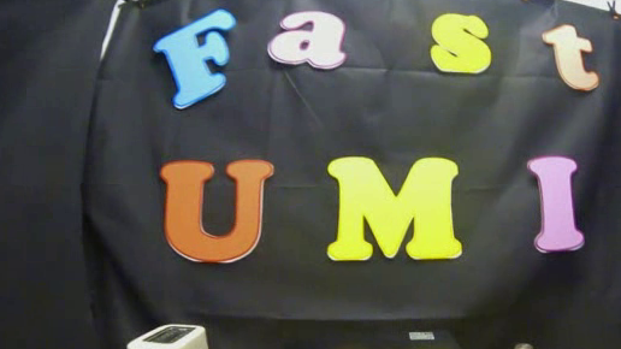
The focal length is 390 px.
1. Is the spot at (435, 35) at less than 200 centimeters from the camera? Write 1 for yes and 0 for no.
1
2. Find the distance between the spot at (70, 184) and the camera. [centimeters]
Close to 91.1 centimeters.
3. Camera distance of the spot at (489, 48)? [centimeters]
Looks like 103.3 centimeters.
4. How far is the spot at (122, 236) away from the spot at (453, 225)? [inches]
Approximately 34.7 inches.
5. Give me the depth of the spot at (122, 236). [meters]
The camera is 0.954 meters from the spot at (122, 236).
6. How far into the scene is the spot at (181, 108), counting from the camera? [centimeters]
That's 108.0 centimeters.
